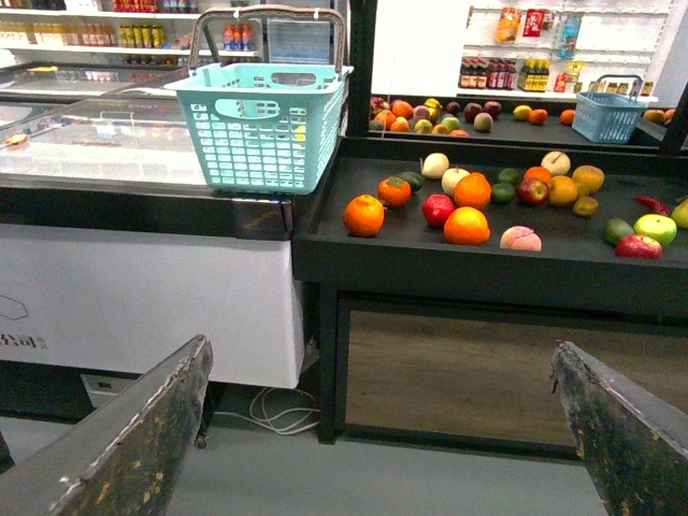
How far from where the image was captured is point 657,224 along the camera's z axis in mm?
923

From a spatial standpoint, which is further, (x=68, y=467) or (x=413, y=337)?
(x=413, y=337)

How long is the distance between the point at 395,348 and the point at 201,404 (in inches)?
32.31

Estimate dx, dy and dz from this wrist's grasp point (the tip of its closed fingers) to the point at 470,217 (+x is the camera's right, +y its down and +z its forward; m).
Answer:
(0.260, -0.116, 0.804)

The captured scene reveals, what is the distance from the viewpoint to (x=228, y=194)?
2.385 ft

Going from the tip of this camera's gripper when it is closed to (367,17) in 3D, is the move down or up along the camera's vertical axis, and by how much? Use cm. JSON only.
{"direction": "up", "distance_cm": 82.0}

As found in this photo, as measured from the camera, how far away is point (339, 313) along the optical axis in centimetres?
87.3

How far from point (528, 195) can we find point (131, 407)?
113.8 cm

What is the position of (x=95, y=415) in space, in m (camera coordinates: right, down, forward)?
(-0.042, 0.026, 0.072)

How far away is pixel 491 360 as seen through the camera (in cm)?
87.4

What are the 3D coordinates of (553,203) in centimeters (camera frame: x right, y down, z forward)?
(53.8, -15.1, 109.4)

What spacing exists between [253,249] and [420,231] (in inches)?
16.11

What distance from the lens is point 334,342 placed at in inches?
35.39

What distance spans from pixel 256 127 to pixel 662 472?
68.1 cm

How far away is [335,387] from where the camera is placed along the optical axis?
0.943m

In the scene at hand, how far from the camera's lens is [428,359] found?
89.3 cm

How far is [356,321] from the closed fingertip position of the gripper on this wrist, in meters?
0.780

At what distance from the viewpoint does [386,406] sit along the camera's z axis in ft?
3.121

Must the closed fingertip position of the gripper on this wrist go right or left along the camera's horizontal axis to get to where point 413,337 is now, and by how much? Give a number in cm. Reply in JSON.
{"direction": "right", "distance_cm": 13.4}

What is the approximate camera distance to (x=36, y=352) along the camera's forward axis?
89.1 centimetres

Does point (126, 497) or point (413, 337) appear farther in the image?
point (413, 337)

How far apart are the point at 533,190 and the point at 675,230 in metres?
0.306

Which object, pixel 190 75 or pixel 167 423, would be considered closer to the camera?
pixel 167 423

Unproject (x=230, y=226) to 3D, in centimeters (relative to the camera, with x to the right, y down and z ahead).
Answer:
(-19.2, -6.2, 73.0)
